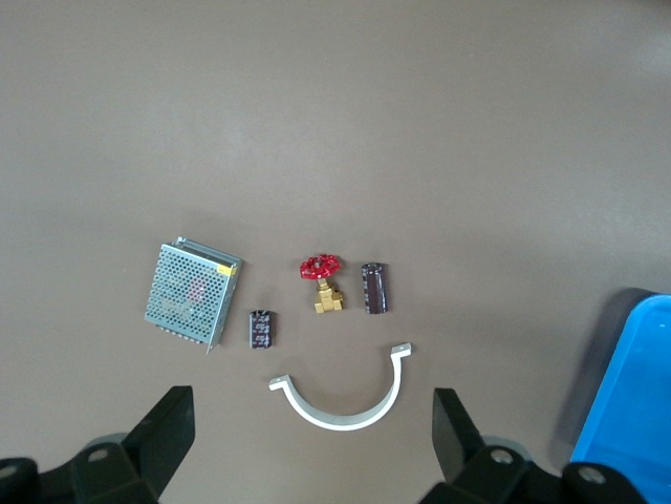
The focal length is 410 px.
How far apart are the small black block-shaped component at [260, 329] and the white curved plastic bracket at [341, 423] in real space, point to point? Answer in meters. 0.171 meters
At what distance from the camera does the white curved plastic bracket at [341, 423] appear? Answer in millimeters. 553 millimeters
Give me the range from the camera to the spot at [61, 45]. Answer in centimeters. 54.3 centimeters
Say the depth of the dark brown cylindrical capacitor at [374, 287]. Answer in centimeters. 51.0 centimeters
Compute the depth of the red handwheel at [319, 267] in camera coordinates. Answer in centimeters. 50.6 centimeters
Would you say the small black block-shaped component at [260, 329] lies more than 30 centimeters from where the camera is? Yes
